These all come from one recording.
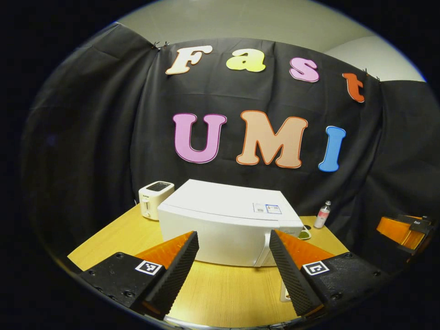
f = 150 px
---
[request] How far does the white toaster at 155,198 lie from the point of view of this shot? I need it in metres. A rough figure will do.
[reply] Approximately 0.63 meters
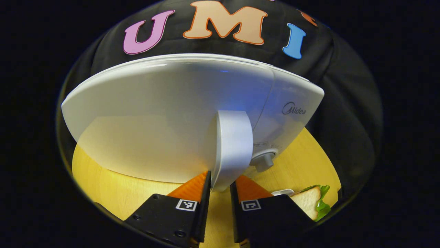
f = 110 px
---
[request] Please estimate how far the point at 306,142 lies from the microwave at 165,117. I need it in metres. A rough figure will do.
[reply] Approximately 0.49 meters
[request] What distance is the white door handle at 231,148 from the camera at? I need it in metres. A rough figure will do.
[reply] Approximately 0.06 meters
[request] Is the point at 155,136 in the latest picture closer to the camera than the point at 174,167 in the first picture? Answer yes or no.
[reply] Yes
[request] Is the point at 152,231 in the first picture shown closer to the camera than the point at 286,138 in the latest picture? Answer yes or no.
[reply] No
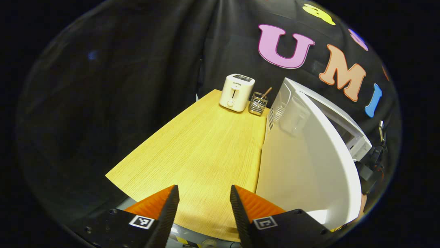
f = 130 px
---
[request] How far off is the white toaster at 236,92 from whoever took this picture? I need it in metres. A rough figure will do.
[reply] Approximately 0.57 meters
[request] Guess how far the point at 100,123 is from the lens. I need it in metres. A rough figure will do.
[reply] Approximately 0.30 meters
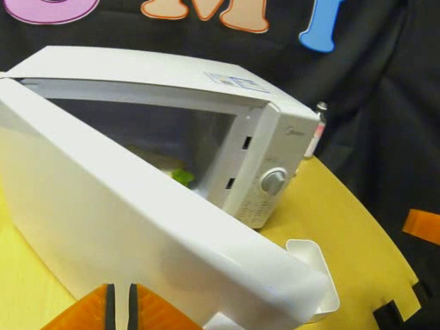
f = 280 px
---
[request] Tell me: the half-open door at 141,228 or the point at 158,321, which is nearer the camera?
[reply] The point at 158,321
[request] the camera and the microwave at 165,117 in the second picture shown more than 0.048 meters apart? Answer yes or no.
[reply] Yes
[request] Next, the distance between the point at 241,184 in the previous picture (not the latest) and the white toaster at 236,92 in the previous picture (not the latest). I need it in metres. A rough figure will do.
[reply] Approximately 0.43 meters
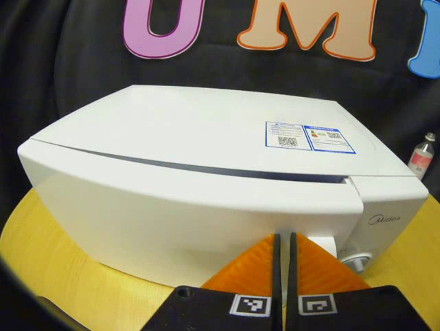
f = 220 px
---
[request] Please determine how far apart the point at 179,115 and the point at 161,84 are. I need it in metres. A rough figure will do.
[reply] Approximately 0.42 meters
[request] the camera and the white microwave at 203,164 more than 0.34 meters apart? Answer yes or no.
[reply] No
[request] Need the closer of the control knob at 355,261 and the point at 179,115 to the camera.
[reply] The control knob at 355,261
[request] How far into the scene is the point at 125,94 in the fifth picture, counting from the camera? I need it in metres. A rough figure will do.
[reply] Approximately 0.33 meters
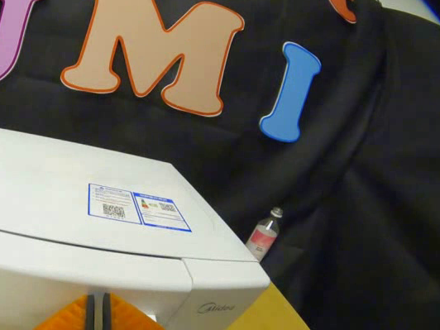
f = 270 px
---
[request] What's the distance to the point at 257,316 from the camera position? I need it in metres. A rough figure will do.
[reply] Approximately 0.47 meters
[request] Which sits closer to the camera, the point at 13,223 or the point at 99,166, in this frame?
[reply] The point at 13,223
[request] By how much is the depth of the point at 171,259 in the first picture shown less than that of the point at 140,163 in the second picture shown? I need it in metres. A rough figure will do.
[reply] 0.04 meters
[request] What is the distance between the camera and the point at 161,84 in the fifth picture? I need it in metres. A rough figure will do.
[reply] Approximately 0.60 meters
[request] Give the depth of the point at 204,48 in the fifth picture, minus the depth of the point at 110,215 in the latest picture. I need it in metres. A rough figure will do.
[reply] 0.33 meters
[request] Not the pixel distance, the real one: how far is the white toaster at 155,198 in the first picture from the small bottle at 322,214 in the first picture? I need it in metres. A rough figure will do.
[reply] Approximately 0.85 meters
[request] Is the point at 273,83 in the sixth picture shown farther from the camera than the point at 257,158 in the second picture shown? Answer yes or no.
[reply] Yes
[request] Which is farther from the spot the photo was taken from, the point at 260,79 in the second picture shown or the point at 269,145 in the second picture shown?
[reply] The point at 269,145 in the second picture shown
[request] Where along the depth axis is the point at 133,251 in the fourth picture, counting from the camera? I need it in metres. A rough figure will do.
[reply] Approximately 0.15 meters
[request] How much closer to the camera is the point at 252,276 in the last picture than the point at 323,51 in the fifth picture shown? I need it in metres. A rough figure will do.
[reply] 0.25 meters
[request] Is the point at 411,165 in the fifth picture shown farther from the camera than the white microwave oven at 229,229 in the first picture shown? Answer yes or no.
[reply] Yes
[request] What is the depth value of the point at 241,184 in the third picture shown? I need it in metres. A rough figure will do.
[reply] Approximately 0.30 meters
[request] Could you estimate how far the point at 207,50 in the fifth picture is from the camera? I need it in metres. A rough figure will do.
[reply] Approximately 0.50 meters
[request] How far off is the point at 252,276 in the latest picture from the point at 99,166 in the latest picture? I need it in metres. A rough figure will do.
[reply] Approximately 0.20 meters
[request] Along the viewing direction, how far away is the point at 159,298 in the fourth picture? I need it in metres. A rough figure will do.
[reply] Approximately 0.12 meters
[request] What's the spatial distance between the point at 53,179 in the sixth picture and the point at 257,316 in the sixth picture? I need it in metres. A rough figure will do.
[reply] Approximately 0.49 meters
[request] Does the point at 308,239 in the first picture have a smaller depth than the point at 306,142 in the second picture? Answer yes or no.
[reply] No
